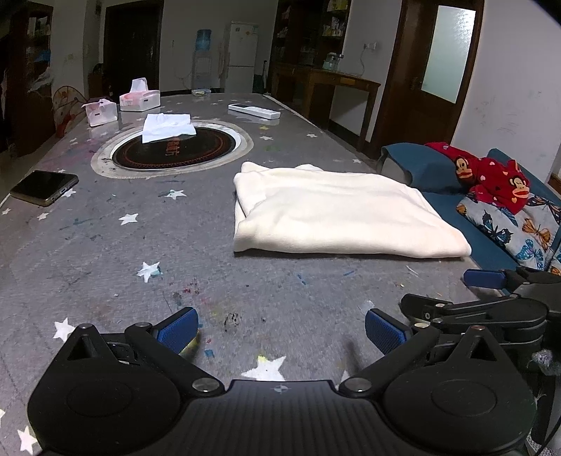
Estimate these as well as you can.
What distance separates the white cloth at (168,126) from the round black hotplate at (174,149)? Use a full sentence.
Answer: The Euclidean distance from the white cloth at (168,126) to the round black hotplate at (174,149) measures 0.135 m.
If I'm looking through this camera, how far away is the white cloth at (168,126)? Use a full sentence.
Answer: From the lens, the white cloth at (168,126) is about 0.500 m away.
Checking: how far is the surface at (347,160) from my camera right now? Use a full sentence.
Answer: Measured from the camera, the surface at (347,160) is 0.456 m away.
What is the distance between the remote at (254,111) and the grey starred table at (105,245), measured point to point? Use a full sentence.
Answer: The segment joining the remote at (254,111) and the grey starred table at (105,245) has a length of 0.544 m.
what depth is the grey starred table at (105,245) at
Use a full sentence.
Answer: The grey starred table at (105,245) sits 0.219 m from the camera.
